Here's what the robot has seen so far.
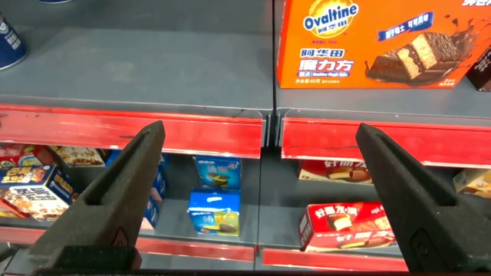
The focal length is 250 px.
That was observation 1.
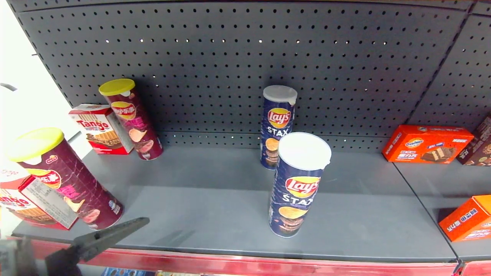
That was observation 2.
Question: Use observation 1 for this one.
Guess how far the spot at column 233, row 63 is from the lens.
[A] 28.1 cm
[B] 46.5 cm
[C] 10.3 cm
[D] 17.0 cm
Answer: A

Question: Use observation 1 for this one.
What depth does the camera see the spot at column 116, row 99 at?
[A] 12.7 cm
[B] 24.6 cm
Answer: B

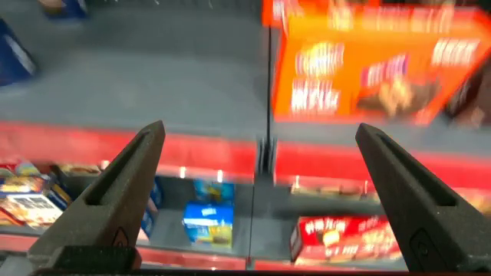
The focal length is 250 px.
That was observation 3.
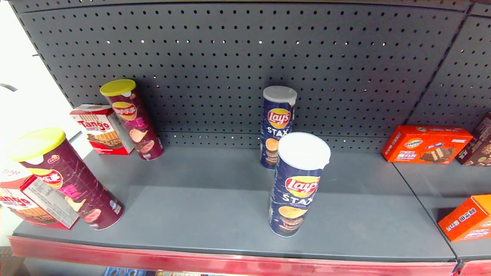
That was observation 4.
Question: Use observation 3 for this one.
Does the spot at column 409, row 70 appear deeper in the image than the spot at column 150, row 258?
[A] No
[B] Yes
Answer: A

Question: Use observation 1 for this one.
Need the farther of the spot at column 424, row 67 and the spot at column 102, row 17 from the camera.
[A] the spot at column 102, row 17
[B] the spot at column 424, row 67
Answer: A

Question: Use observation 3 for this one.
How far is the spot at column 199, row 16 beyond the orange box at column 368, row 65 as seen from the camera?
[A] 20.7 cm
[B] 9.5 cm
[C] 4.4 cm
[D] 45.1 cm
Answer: A

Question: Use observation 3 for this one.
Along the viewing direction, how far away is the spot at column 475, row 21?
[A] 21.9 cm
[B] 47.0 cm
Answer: A

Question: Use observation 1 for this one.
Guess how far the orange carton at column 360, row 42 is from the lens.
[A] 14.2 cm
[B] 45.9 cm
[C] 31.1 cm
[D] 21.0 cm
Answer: D

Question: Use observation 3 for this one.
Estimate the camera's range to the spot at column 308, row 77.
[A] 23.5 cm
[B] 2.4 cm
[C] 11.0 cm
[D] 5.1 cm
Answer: A

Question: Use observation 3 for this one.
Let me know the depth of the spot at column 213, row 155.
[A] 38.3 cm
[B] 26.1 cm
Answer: B

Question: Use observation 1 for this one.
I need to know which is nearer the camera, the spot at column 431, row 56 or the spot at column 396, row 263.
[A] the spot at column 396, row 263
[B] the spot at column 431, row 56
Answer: B

